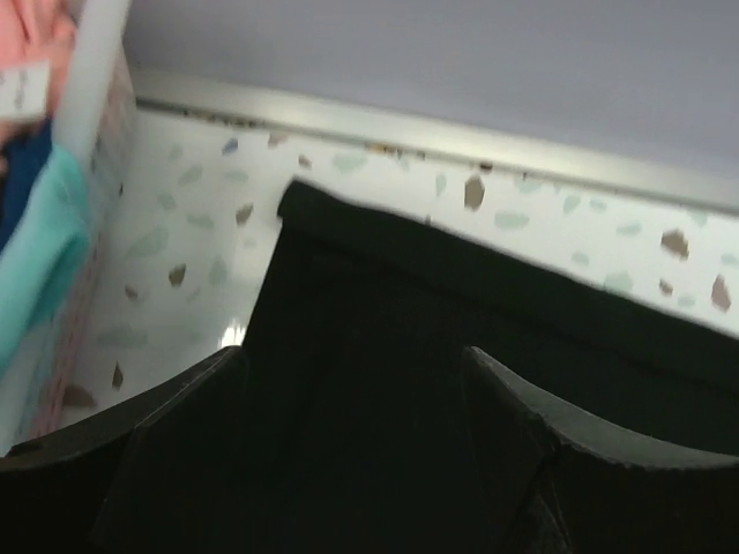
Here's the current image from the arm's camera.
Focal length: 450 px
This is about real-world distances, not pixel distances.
how far away is the point at (322,359) from the point at (345,127)
Answer in a sentence.
The direct distance between the point at (345,127) and the point at (322,359) works out to 5.4 inches.
Where along the depth axis is the point at (157,141), counting from the camera? Answer in a sentence.
The point at (157,141) lies at roughly 10.0 inches from the camera.
how far away is the point at (428,387) from the camera in this shot
Answer in a sentence.
Looking through the camera, the point at (428,387) is about 9.7 inches away.
